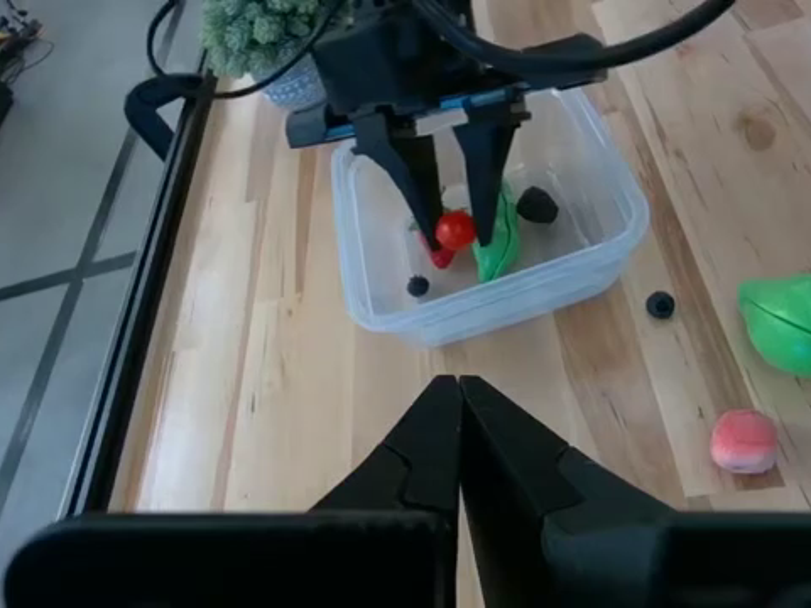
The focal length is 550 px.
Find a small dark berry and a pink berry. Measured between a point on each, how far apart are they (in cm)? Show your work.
Small dark berry: at (538, 205), depth ≈ 36.0 cm
Pink berry: at (744, 441), depth ≈ 24.7 cm
Offset across the image ≈ 14.6 cm
Depth offset = 36.0 - 24.7 = 11.3 cm
Distance = sqrt(offset across the image^2 + depth offset^2) = sqrt(14.6^2 + 11.3^2) = 18.5 cm
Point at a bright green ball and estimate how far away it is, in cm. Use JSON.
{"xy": [806, 325], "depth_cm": 24.1}
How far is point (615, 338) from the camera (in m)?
0.310
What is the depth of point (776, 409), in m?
0.265
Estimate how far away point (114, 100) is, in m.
2.897
